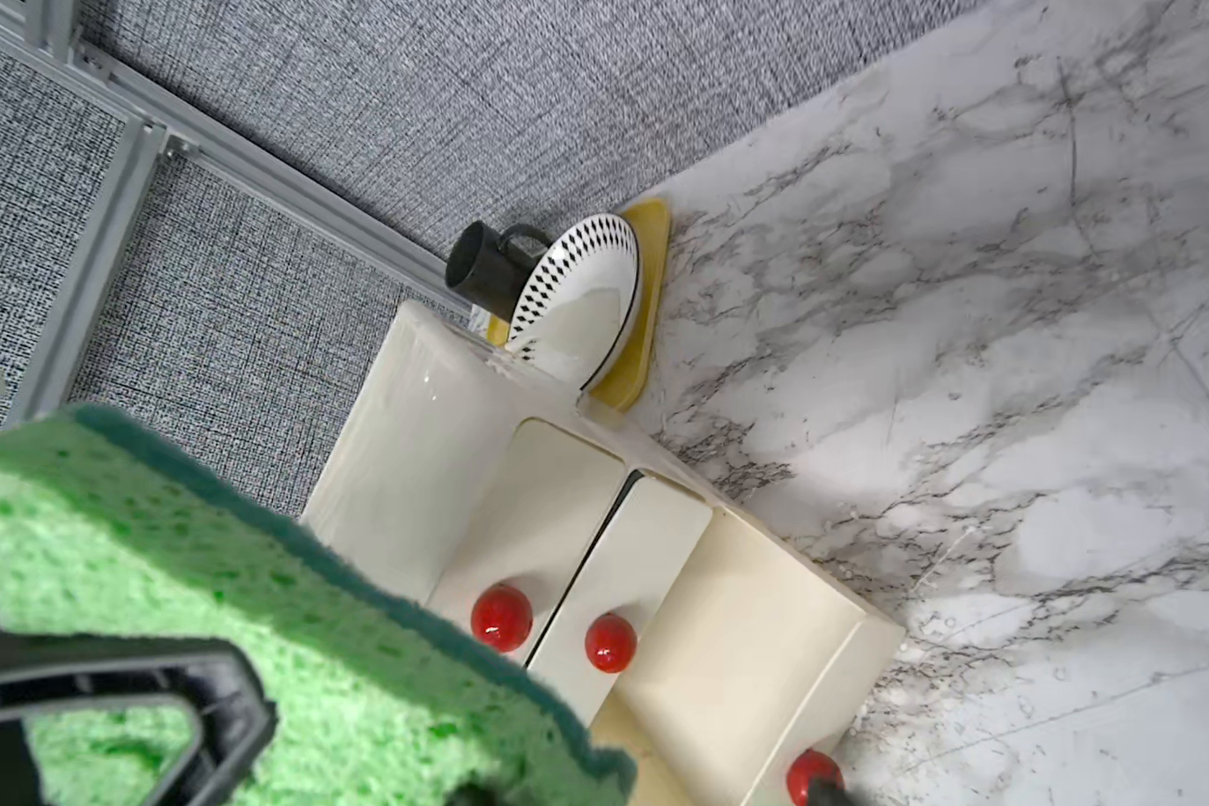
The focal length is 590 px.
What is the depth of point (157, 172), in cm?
66.1
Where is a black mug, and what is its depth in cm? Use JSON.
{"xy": [488, 267], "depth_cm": 64.6}
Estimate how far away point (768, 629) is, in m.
0.409
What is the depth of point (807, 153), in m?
0.508
